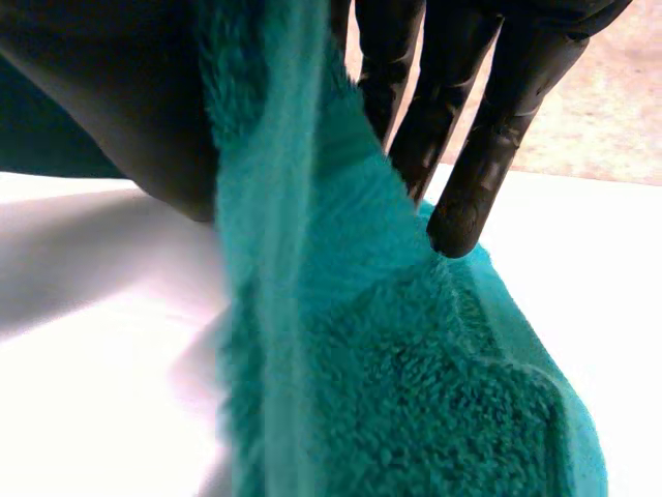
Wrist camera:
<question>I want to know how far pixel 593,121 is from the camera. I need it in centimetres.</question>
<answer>53.5 cm or so.</answer>
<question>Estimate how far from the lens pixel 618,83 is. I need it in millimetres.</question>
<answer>Looks like 514 mm.</answer>
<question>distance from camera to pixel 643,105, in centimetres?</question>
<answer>I'd estimate 51.1 cm.</answer>
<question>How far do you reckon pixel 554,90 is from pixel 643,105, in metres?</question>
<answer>It comes to 0.105 m.</answer>
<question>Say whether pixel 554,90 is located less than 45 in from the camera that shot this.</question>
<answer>Yes</answer>
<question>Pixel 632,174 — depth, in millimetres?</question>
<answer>537 mm from the camera.</answer>
